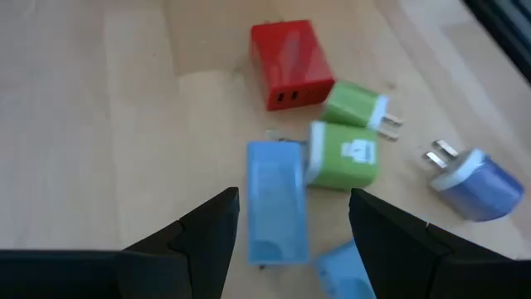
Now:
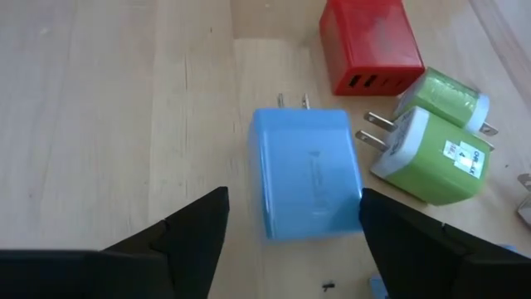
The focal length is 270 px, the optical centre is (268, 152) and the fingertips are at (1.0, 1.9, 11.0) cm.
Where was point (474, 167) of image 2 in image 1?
[368, 157]
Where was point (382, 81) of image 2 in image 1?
[304, 94]
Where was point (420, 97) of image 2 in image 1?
[332, 106]
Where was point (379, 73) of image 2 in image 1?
[298, 89]
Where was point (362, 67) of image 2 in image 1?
[282, 87]
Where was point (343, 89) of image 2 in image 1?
[274, 105]
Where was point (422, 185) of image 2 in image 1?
[337, 180]
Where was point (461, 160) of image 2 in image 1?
[357, 155]
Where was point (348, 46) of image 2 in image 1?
[268, 70]
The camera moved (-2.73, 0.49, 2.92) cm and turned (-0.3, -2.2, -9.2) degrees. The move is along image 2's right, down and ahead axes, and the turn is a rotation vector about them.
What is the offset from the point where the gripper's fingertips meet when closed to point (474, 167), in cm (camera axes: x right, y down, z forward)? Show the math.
Same point in image 1: (368, 157)
Lens distortion: small
With the camera's turn undone = (368, 157) rotated by (0.3, 2.2, 9.2) degrees = (378, 173)
Parallax in x = 378 - 474 = -96 px
Pixels from centre = 378 - 268 = 110 px
Depth = (focal length * move right - pixels from centre * move ahead) / parallax = (270 * (-2.73) - 110 * 2.92) / (-96) = (-737.1 - 321.2) / (-96) = -1058.3 / (-96) = 11.0 cm
Right of the camera ≈ 8.6 cm
Down from the camera ≈ 0.6 cm
From the fingertips = (right, down, depth) - fingertips = (8.6, 0.6, 11.0) - (1.0, 1.9, 11.0) = (7.6, -1.3, 0.0) cm
Between the fingers? no
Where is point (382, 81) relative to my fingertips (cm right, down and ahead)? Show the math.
Same point in image 1: (304, 94)
Lens distortion: small
With the camera's turn undone = (304, 94) rotated by (0.3, 2.2, 9.2) degrees = (324, 100)
Parallax in x = 324 - 382 = -58 px
Pixels from centre = 324 - 268 = 56 px
Depth = (focal length * move right - pixels from centre * move ahead) / parallax = (270 * (-2.73) - 56 * 2.92) / (-58) = (-737.1 - 163.52) / (-58) = -900.62 / (-58) = 15.5 cm
Right of the camera = (x - centre x) * depth / focal length = (382 - 268) * 15.5 / 270 = 6.5 cm
Down from the camera = (y - centre y) * depth / focal length = (81 - 152) * 15.5 / 270 = -4.1 cm
From the fingertips = (right, down, depth) - fingertips = (6.5, -4.1, 15.5) - (1.0, 1.9, 11.0) = (5.5, -6.0, 4.5) cm
Between the fingers? no
